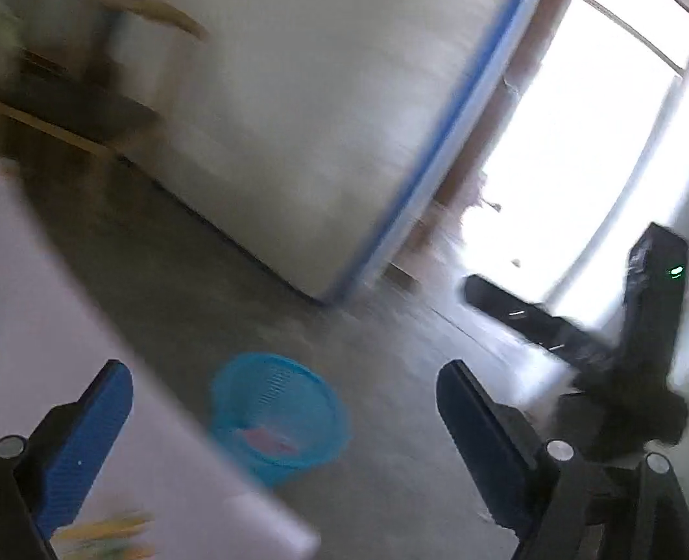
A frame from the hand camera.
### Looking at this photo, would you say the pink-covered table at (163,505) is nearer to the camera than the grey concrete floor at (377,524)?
Yes

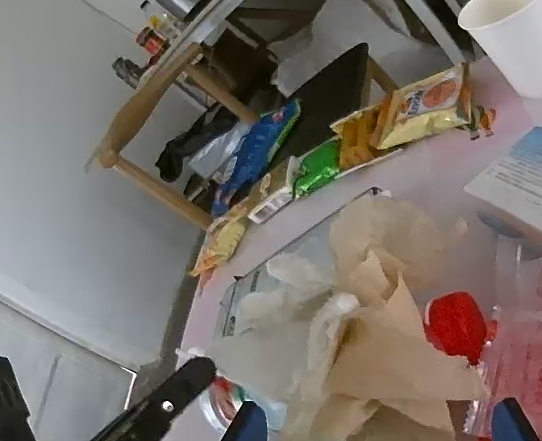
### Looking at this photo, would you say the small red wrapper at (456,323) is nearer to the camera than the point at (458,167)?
Yes

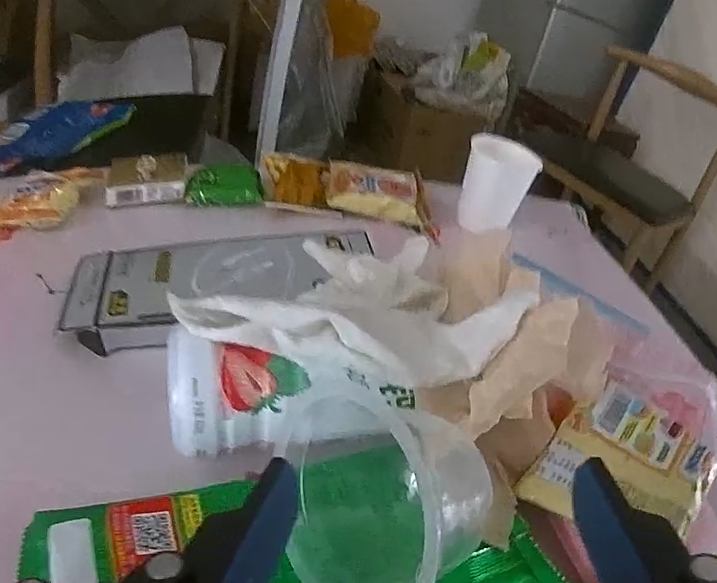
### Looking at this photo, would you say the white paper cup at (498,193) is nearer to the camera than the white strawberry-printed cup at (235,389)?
No

